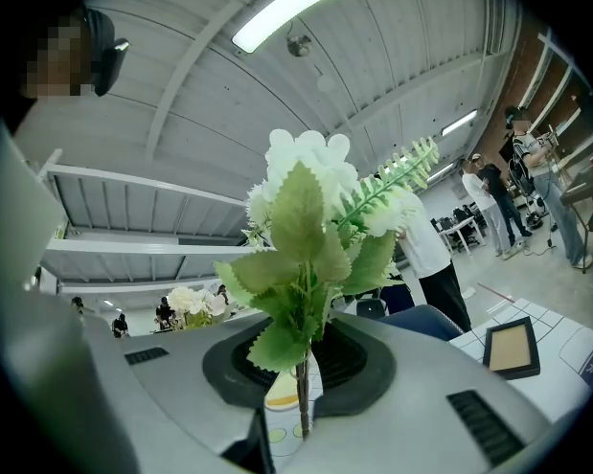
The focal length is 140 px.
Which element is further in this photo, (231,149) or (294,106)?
(231,149)

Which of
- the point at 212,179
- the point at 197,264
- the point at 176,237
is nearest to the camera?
the point at 197,264

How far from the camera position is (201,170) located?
1.723 metres

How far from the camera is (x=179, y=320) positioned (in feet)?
0.547

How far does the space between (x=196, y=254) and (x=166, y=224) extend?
0.646 metres

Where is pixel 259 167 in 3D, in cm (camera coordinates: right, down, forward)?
(-58.5, -108.6, 208.9)

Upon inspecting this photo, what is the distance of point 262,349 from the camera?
70 millimetres

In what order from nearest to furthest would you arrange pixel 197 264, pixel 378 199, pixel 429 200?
pixel 378 199, pixel 197 264, pixel 429 200

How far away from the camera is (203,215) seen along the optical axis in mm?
1107

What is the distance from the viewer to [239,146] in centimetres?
165.1

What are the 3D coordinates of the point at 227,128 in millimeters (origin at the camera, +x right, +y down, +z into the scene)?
(-821, -1275, 1386)

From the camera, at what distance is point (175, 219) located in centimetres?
99.7

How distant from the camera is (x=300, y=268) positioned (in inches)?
3.14

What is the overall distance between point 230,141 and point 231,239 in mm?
1245

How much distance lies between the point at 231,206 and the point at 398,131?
3210mm

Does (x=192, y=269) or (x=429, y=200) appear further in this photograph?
(x=429, y=200)

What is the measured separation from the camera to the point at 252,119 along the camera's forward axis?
1.392 metres

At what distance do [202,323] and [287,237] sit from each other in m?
0.218

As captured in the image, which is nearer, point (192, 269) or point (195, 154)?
point (192, 269)

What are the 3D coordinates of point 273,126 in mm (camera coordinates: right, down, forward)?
(-301, -1405, 1576)

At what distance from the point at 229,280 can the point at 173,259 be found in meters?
0.953

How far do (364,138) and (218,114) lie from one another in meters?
2.272

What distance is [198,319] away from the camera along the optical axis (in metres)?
0.178
